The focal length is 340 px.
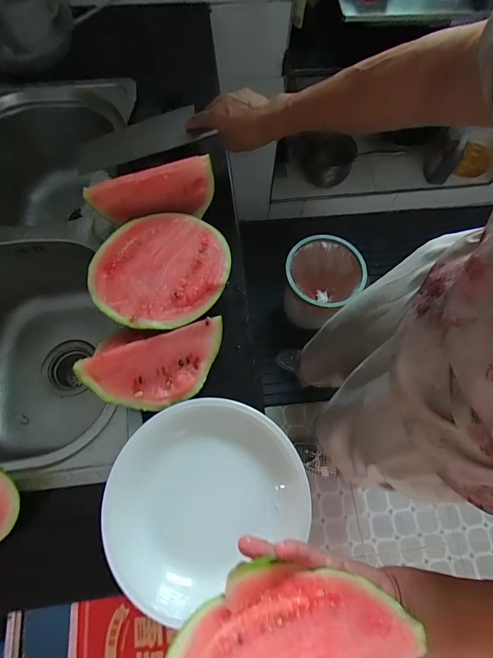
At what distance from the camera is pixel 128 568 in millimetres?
367

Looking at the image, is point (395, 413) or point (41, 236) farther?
point (41, 236)

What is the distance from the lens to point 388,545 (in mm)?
1042

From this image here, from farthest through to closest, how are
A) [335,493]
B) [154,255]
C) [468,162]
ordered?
[468,162], [335,493], [154,255]

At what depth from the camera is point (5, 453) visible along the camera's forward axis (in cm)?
58.1

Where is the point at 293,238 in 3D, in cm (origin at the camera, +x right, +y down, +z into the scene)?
(20.7, -40.1, 152.3)

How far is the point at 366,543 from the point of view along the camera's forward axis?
1064 millimetres

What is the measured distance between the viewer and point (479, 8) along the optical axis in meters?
0.88

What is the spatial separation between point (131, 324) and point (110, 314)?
28 mm

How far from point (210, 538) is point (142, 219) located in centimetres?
41.8

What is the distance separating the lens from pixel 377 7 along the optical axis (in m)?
0.86

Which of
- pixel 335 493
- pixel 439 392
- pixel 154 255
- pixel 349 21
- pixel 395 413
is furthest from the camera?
pixel 335 493

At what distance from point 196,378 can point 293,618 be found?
26.0 cm

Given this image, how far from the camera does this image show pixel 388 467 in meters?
0.43

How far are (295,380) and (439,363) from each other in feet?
2.91

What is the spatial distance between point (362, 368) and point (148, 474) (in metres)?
0.35

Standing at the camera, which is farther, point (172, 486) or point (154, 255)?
point (154, 255)

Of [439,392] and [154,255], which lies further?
[154,255]

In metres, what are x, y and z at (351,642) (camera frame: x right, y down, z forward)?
(0.072, 0.216, 0.236)

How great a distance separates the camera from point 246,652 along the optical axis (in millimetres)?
243

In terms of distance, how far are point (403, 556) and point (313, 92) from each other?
120.0cm

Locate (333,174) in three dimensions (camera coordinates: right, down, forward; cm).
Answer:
(34.4, -61.5, 135.9)

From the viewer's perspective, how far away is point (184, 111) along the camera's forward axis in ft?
1.86
